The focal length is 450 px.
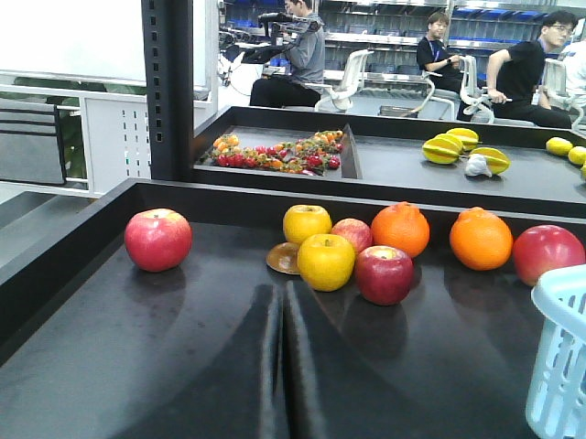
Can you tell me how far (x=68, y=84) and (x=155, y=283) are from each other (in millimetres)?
1319

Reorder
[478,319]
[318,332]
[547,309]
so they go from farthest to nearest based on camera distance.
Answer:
1. [478,319]
2. [547,309]
3. [318,332]

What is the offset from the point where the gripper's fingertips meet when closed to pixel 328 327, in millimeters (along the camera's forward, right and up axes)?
(-29, 9, 5)

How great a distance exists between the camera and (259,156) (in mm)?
1158

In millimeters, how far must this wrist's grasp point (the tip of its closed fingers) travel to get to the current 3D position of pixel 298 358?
37

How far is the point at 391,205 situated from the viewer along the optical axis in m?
0.78

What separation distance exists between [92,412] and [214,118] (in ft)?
3.38

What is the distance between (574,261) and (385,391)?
692 millimetres

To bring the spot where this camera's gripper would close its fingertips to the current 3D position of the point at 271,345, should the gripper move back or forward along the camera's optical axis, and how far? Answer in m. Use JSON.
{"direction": "back", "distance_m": 0.036}

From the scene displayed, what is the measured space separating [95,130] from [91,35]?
38.6 cm

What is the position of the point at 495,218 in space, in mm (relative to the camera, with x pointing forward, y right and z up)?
(705, 332, -26)

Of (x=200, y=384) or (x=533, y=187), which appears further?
(x=533, y=187)

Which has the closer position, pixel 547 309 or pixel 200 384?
pixel 200 384

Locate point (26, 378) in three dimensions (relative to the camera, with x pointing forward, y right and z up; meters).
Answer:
(0.449, -0.253, -0.175)

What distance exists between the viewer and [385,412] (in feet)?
0.21

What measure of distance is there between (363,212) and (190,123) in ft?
1.18

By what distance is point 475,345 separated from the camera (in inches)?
21.54

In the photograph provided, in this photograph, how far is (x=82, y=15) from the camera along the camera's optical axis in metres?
1.61

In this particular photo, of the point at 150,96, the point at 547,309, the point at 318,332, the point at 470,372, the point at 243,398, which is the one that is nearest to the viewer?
the point at 243,398

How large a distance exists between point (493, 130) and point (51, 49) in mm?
1576

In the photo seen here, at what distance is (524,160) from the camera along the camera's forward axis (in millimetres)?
1368

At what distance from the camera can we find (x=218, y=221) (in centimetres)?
82.8

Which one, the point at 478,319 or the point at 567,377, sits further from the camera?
the point at 478,319

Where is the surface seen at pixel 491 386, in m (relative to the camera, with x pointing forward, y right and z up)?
(0.483, 0.222, -0.196)

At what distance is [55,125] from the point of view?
1524 mm

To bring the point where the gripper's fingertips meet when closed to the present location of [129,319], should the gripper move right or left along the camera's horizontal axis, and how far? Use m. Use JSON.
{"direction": "left", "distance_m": 0.185}

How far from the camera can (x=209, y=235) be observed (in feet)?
2.57
